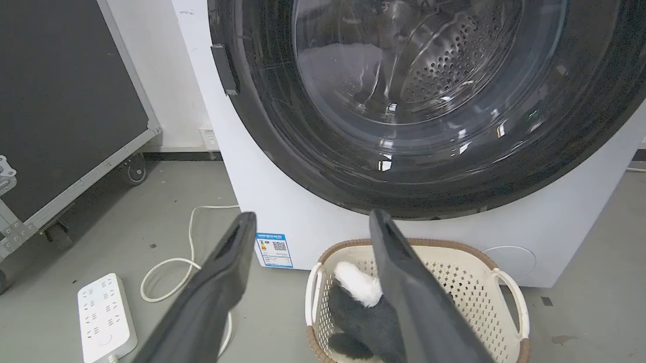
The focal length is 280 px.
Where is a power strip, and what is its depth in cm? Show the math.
Position in the image: (108, 331)
Edge pixels: (80, 330), (131, 317)
Span in pixels = sqrt((131 - 80)**2 + (330 - 317)**2) = 53 px
True span ~ 11.0 cm
Depth = focal length * true span / span in pixels = 280 * 11.0 / 53 = 58.1 cm
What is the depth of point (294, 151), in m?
0.411
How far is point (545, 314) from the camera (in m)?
0.529
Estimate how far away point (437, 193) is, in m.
0.392
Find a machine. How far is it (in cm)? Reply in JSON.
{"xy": [453, 112], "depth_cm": 39.5}
